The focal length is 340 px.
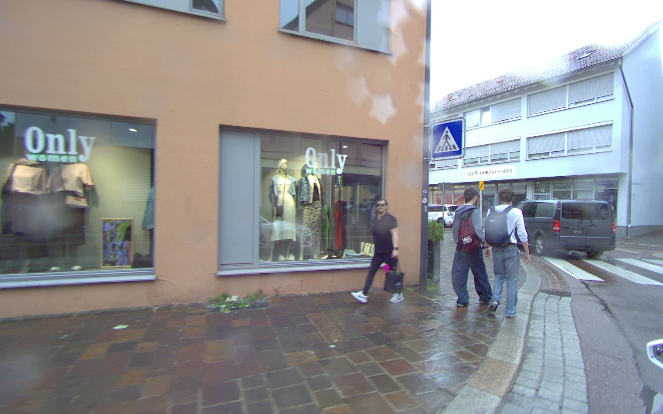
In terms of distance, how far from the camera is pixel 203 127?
514cm

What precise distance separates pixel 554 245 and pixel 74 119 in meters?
12.5

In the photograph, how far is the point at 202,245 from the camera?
5165mm

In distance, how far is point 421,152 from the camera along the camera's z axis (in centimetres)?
626

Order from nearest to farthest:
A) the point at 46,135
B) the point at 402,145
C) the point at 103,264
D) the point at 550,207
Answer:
1. the point at 46,135
2. the point at 103,264
3. the point at 402,145
4. the point at 550,207

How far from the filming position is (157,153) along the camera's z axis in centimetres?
491

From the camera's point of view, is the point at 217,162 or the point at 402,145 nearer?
the point at 217,162

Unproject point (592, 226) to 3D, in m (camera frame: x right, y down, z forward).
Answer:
(7.84, 0.49, 10.33)

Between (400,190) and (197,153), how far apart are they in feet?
11.8

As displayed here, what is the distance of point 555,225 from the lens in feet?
35.1

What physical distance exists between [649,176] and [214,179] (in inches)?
1042

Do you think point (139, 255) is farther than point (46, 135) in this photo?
Yes

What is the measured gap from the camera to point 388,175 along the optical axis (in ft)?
20.7

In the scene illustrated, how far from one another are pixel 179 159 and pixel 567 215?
36.2ft

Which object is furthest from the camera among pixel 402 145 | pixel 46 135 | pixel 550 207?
pixel 550 207

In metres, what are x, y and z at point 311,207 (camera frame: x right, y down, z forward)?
(-0.42, -0.04, 6.45)

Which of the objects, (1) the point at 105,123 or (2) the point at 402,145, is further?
(2) the point at 402,145

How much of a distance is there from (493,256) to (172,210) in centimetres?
472

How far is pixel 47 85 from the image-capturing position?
4440 millimetres

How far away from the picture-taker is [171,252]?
16.4 feet

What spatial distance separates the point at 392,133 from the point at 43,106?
17.2 feet

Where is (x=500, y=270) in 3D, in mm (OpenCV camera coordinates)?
(2405, 851, 4913)

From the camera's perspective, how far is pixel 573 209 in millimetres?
10409
